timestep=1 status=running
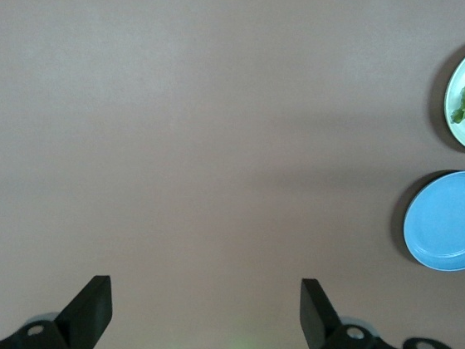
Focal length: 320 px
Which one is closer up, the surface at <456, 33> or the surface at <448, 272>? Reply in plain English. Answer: The surface at <456, 33> is nearer the lens.
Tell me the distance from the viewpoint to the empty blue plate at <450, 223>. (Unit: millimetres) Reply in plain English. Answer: That's 612 mm.
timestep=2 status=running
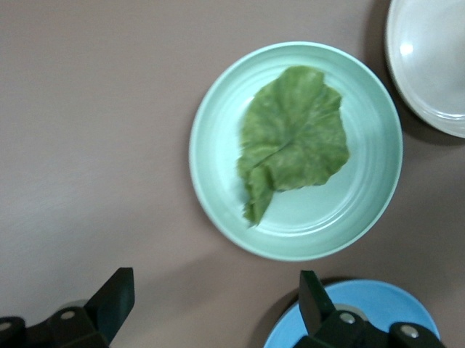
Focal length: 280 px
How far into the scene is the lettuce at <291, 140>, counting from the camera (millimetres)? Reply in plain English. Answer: 269 mm, roughly.
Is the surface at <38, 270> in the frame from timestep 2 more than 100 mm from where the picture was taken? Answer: Yes.
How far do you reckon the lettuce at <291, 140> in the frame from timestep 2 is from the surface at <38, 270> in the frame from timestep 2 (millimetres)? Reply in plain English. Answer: About 270 mm apart.
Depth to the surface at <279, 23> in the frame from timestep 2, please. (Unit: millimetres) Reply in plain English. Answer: It's about 268 mm away.
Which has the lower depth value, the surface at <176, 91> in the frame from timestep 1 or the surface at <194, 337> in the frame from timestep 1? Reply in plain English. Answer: Pretty sure it's the surface at <176, 91> in the frame from timestep 1.
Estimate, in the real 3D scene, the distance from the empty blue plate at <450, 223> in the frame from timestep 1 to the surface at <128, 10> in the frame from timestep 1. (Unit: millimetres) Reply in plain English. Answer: ~688 mm
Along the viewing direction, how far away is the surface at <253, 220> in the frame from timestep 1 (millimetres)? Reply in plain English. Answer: Roughly 608 mm.
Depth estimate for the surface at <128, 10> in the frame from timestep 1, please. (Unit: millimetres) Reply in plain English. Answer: Around 509 mm.
